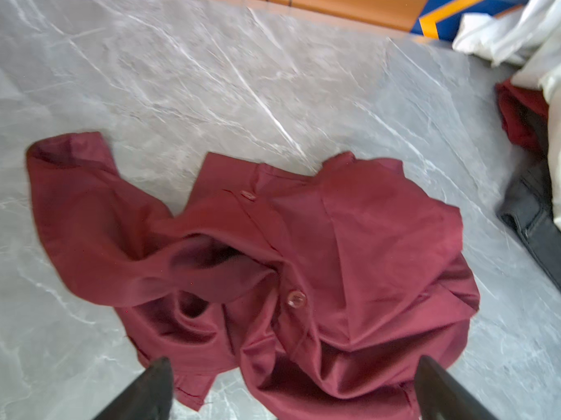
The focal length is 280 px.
**Question:** how far the dark grey garment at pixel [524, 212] from gripper fingers
Reply in plain English.
**Answer:** The fingertips are 14.9 inches from the dark grey garment.

